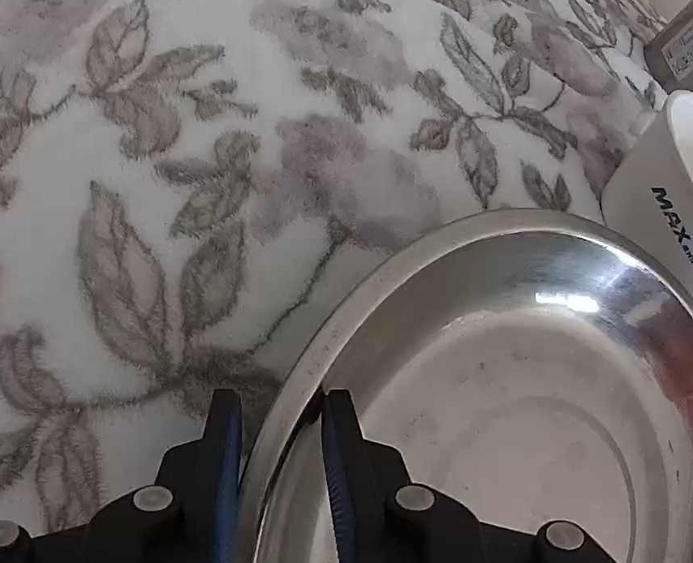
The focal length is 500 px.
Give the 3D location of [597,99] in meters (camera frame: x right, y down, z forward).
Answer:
(0.157, -0.109, 0.263)

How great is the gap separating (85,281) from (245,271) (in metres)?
0.050

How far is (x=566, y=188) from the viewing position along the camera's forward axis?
225 mm

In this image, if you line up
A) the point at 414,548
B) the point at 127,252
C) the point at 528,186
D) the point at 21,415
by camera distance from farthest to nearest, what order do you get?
the point at 528,186
the point at 127,252
the point at 21,415
the point at 414,548

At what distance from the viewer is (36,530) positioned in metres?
0.104

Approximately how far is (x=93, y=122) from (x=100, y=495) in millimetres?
123

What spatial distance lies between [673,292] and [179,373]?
188mm

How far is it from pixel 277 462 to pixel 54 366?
0.071 m

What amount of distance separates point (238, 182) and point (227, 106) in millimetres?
33

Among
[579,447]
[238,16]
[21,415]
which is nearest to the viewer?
[21,415]

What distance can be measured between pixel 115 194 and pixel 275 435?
0.307 ft

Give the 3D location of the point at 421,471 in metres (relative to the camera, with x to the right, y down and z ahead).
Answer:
(0.025, 0.059, 0.147)

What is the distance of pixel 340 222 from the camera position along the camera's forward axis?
6.74 inches

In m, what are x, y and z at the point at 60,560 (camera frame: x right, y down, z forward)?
(-0.043, 0.045, 0.060)

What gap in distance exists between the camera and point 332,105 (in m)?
0.189

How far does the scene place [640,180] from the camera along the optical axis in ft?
0.656

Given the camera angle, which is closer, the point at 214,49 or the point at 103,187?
the point at 103,187

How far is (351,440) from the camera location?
9.8cm

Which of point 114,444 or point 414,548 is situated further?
point 114,444

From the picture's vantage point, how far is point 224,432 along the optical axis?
94 mm

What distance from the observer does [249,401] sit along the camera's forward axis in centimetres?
13.9

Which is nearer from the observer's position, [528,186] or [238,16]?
[238,16]

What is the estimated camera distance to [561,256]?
0.531 feet
